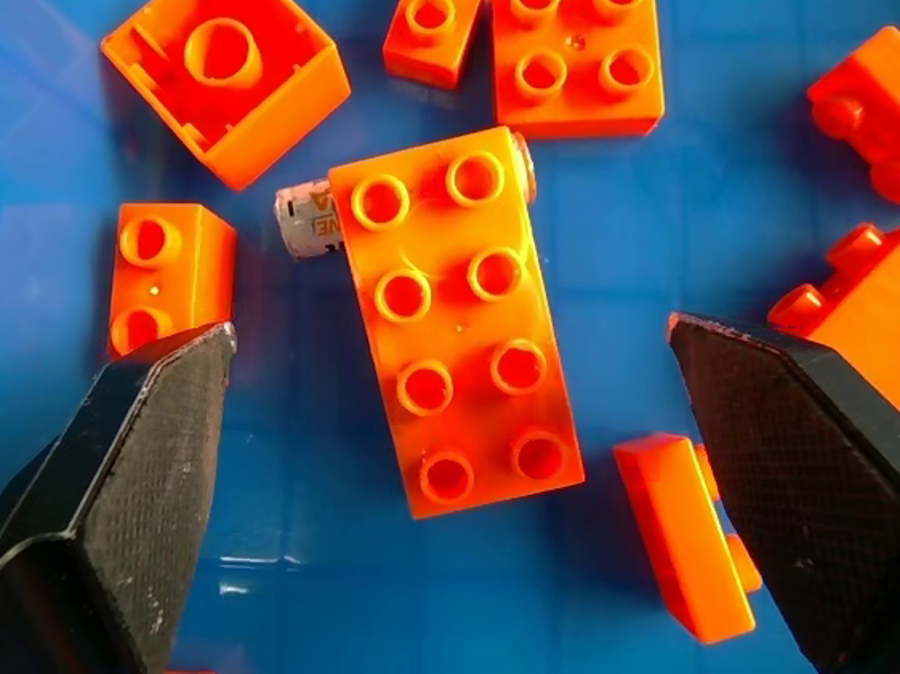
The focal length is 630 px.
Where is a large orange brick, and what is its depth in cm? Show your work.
Location: (462, 319)
Opposite edges: (423, 145), (503, 500)
Size in the image = sqrt((503 - 423)^2 + (500 - 145)^2) = 364 px
Real size: about 5.9 cm
Depth = focal length * real size / size in the image = 630 * 5.9 / 364 = 10.2 cm
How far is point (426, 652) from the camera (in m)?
0.111
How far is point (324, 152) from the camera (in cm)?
12.8
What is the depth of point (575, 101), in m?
0.118
